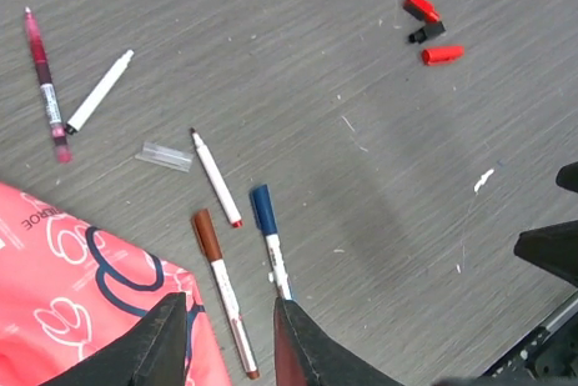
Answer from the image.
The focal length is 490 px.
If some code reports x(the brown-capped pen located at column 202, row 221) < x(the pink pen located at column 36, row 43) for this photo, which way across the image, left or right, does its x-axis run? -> Left.
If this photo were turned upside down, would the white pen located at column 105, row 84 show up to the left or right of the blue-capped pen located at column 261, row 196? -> Right.
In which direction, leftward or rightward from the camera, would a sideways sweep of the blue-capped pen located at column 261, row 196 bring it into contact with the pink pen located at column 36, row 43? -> Leftward.
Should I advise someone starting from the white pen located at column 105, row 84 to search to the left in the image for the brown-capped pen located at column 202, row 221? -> No.
